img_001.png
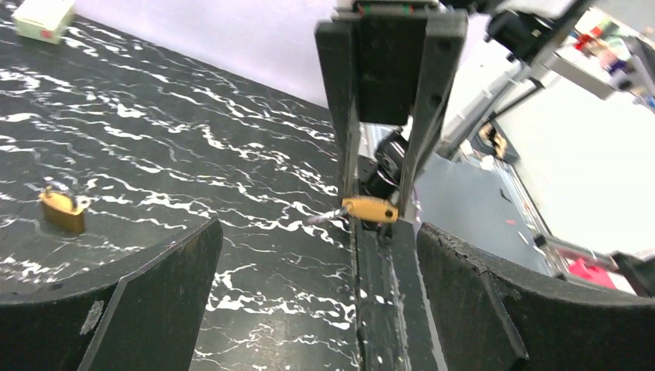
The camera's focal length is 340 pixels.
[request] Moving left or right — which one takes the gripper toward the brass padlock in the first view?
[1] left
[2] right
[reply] 1
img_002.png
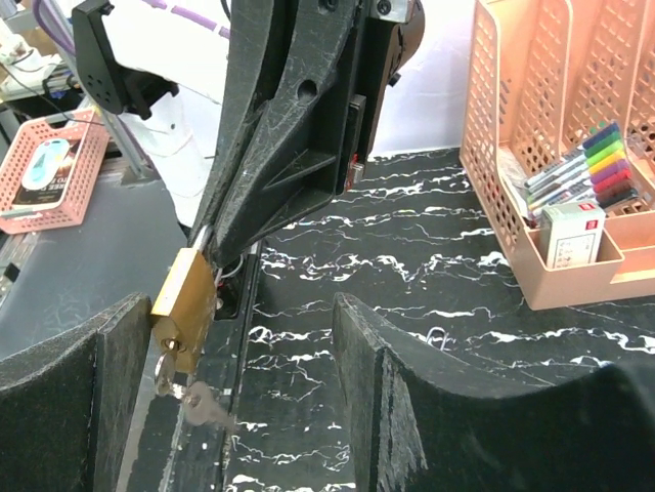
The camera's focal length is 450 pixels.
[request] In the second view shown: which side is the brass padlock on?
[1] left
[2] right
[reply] 1
